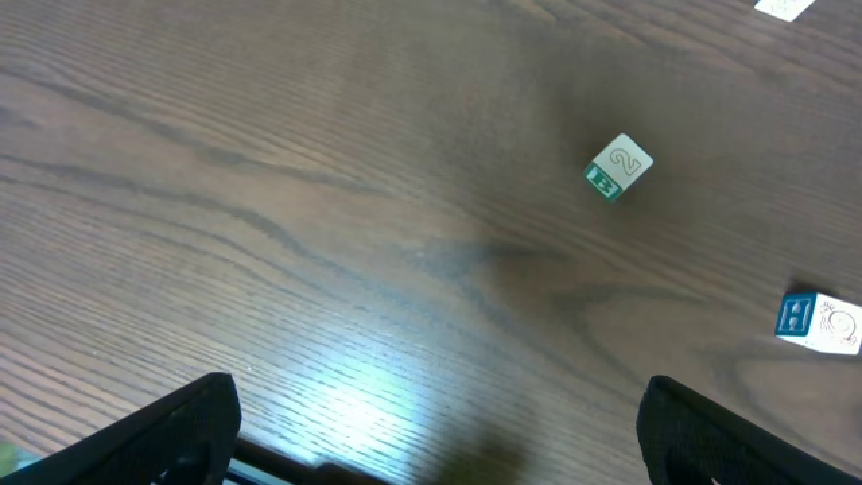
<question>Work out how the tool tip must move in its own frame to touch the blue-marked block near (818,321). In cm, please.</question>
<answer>right 24 cm, down 9 cm, forward 15 cm</answer>
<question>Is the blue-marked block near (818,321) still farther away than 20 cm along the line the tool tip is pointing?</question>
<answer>no</answer>
